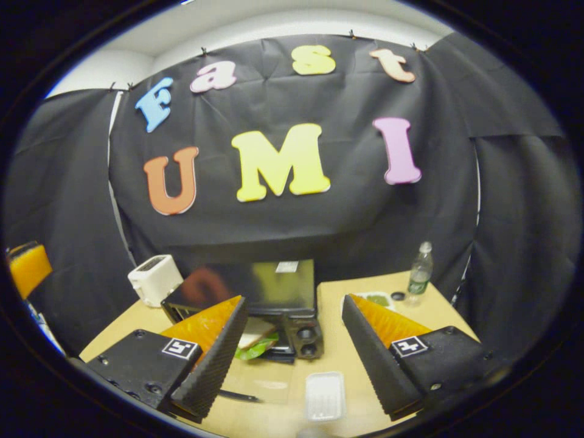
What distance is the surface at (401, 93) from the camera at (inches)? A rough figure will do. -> 22 in from the camera.
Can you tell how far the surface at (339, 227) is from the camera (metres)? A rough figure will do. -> 0.68 m.
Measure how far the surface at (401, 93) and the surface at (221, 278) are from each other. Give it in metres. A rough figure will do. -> The distance is about 1.04 m.
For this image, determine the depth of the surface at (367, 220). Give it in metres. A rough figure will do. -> I'd estimate 0.67 m.
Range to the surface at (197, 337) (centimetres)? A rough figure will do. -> Around 8 cm.
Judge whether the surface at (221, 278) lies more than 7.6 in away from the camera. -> Yes.
